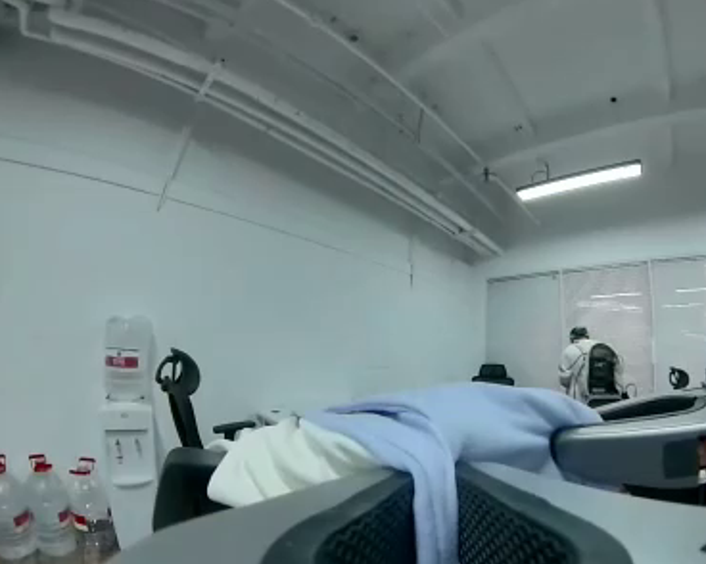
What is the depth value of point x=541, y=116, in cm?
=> ~242.0 cm
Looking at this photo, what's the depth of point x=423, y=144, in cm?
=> ~281.0 cm
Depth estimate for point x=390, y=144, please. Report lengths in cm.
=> ~300.0 cm
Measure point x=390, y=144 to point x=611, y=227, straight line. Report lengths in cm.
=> ~274.6 cm
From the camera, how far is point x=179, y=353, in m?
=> ~1.189 m
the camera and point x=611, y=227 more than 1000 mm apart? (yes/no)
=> yes
